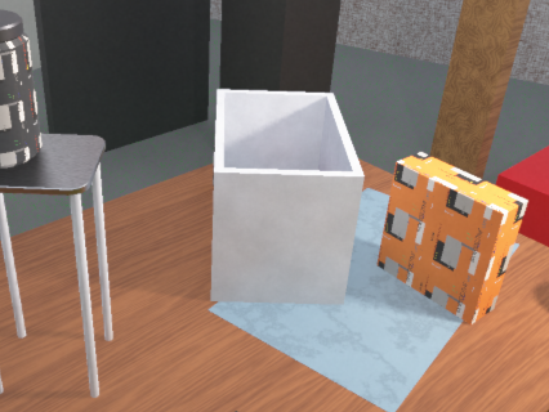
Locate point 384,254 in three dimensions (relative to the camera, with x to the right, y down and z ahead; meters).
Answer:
(0.176, 0.078, 1.053)

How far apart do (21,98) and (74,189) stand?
106 mm

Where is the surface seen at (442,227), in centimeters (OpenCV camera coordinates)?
(24.2, 3.1, 94.8)

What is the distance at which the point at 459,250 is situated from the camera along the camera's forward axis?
93.8 centimetres

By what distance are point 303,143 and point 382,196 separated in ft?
0.71

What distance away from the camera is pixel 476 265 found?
0.93 m

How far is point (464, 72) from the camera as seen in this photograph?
2.73 metres

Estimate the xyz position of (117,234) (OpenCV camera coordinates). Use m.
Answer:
(-0.269, 0.050, 1.096)

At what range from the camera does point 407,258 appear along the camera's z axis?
40.05 inches

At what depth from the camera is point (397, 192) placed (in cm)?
99.2

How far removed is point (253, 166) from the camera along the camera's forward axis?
117.5 centimetres

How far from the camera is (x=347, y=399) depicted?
824mm

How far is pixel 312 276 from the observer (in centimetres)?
95.1

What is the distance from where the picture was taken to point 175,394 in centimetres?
80.7
